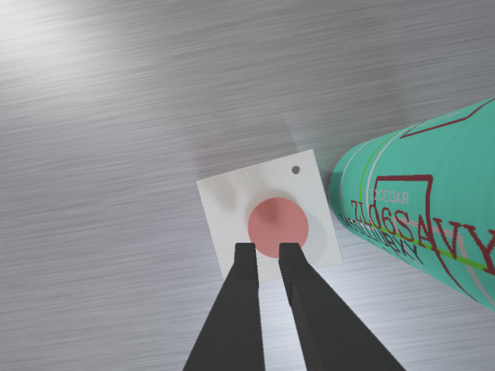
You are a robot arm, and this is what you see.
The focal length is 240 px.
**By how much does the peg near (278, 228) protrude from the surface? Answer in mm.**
6 mm.

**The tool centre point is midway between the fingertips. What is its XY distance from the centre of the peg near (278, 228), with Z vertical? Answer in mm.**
9 mm.

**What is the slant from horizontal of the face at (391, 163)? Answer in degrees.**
90 deg.

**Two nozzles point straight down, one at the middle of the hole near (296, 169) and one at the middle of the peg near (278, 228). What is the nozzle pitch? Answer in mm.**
31 mm.

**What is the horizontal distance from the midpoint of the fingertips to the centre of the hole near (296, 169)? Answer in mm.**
40 mm.

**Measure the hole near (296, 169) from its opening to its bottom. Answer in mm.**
5 mm.

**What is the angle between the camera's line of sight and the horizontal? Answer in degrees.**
88 deg.

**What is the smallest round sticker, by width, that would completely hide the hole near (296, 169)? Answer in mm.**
5 mm.

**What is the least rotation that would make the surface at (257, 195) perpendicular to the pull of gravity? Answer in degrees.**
0 deg.

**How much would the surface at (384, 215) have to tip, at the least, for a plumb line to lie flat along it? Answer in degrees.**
0 deg.

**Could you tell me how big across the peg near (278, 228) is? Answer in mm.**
31 mm.

